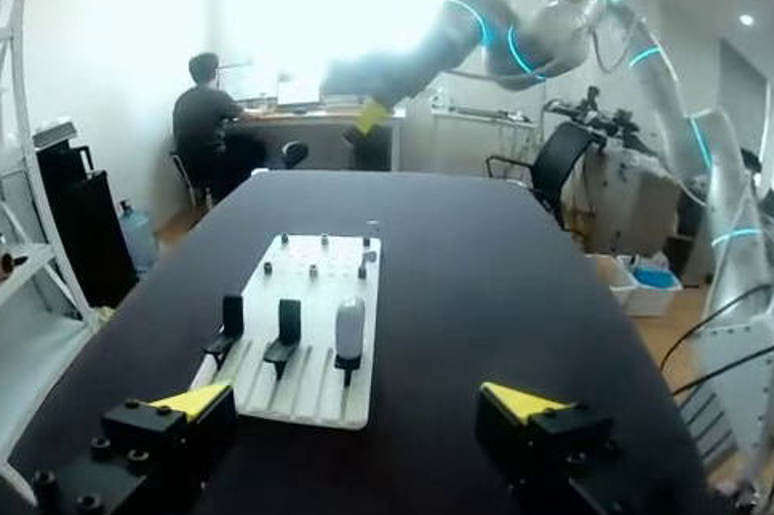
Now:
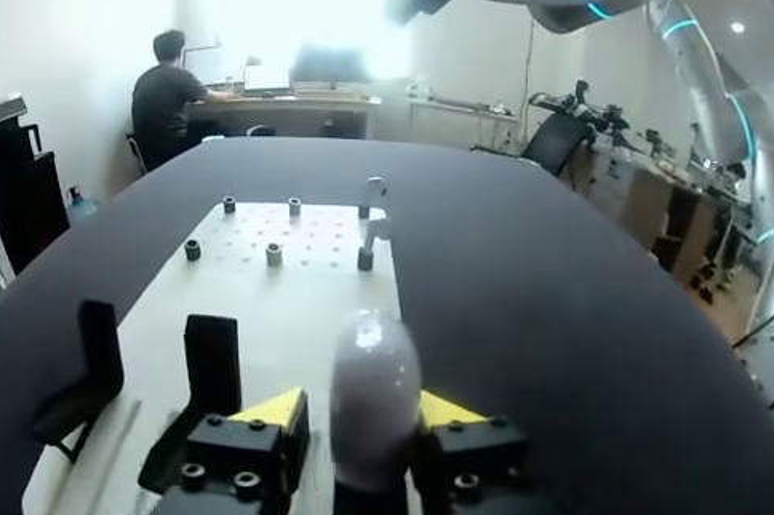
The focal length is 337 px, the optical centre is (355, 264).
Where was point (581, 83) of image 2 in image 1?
[592, 89]
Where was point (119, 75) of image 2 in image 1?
[157, 97]
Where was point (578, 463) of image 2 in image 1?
[455, 375]
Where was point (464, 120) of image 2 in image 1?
[484, 129]
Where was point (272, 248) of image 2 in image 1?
[312, 267]
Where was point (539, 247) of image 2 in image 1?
[483, 260]
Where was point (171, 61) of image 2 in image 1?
[207, 82]
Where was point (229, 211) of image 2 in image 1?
[285, 242]
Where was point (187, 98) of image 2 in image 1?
[225, 116]
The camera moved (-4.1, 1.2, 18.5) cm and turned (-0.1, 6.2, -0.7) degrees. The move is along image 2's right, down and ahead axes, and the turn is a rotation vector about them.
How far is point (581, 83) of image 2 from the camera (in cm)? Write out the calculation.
In image 1: (592, 89)
Lens distortion: too large to triangulate
Estimated depth ≈ 151.7 cm
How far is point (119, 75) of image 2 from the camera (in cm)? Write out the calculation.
In image 1: (157, 97)
Lens distortion: too large to triangulate
Estimated depth ≈ 163.4 cm
